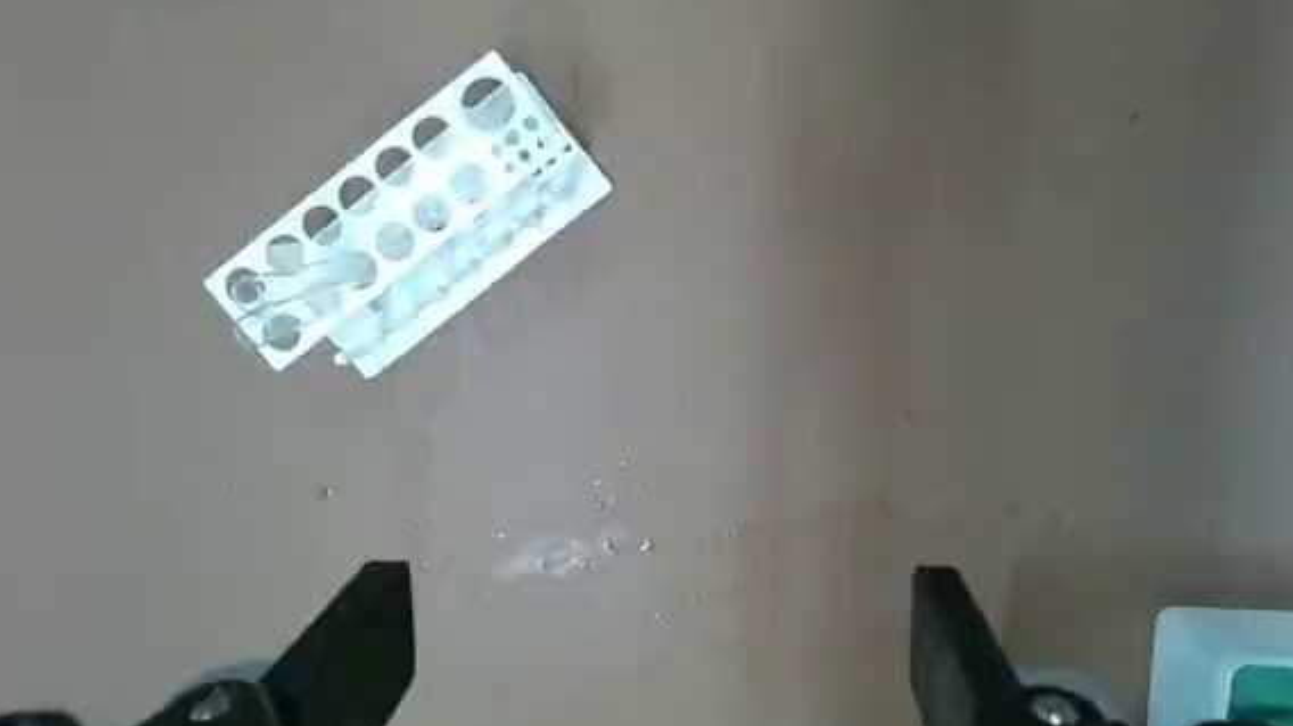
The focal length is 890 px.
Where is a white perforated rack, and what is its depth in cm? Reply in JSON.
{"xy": [449, 201], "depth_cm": 51.6}
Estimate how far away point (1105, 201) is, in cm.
61.8
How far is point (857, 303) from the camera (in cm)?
62.4
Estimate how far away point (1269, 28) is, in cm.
60.5
